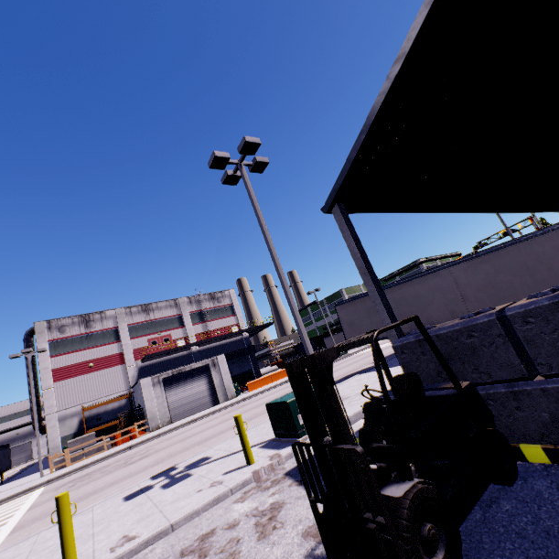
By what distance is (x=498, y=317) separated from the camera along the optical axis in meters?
4.26

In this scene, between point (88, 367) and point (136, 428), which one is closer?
point (136, 428)

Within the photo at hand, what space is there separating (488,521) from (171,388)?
3080 centimetres

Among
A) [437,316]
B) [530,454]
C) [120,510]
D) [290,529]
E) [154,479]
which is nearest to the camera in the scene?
[530,454]

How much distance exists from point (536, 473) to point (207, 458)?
28.8 feet

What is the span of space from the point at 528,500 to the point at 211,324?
41.6 metres

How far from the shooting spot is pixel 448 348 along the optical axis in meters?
4.84

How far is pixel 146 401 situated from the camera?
90.8 feet

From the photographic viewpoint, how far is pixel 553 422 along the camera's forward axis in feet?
12.8

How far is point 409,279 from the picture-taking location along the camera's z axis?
49.2 feet

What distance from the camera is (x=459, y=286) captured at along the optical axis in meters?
13.2

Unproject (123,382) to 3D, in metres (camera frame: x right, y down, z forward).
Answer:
(-18.35, 12.18, 34.27)

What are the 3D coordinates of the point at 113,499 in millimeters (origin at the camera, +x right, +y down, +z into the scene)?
(-4901, 6516, 8631)

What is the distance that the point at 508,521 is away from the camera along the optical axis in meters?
3.08

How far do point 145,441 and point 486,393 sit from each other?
25.3m

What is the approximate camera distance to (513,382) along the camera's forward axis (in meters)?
4.25

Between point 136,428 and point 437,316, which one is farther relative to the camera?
point 136,428

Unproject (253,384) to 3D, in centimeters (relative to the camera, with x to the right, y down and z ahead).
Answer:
(-298, 1209, 3371)

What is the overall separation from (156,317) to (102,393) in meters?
10.7

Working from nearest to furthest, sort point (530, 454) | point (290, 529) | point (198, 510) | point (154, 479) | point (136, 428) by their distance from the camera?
point (530, 454), point (290, 529), point (198, 510), point (154, 479), point (136, 428)

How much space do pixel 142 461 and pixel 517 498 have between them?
55.0 ft

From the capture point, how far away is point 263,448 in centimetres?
835

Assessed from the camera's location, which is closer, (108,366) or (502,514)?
(502,514)
